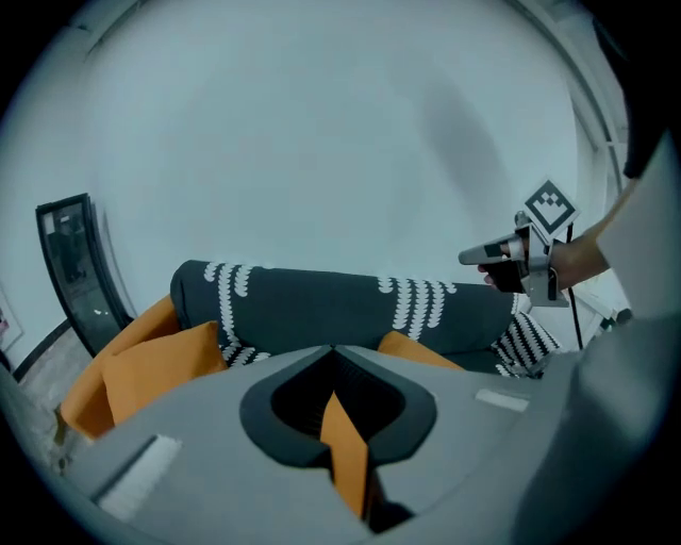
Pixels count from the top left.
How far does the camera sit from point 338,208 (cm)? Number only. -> 45.4
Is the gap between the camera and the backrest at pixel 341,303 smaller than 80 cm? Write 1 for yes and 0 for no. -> 1
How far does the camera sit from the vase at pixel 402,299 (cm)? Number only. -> Not in the image.
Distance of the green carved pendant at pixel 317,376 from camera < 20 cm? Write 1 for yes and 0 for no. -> Not visible.
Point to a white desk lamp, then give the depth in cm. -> Not in view.
